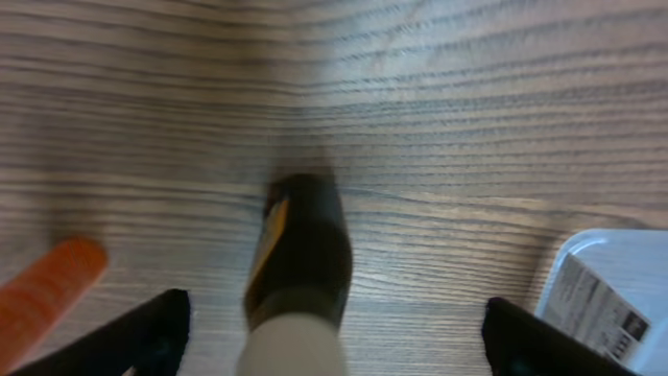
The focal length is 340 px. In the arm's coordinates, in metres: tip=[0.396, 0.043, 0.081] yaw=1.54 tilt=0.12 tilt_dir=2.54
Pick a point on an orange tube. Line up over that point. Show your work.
Orange tube: pixel (45, 290)
Spot straight below the gripper: (324, 206)
Error right in the image ≈ -0.121 m
Error up in the image ≈ -0.029 m
Image right, in the arm's axes = (cos(yaw), sin(yaw)) = (cos(1.54), sin(1.54)) = (0.031, 1.000)
Image up, in the arm's axes = (-sin(yaw), cos(yaw)) = (-1.000, 0.031)
Move = error right * image right + error up * image up = -0.121 * (0.031, 1.000) + (-0.029) * (-1.000, 0.031) = (0.025, -0.122) m
Target = tip + move = (0.396, 0.043) + (0.025, -0.122) = (0.421, -0.079) m
Distance to move = sqrt(0.025^2 + (-0.122)^2) = 0.125 m
Lined up to begin with (within 0.02 m)? 0.125 >= 0.02, so no
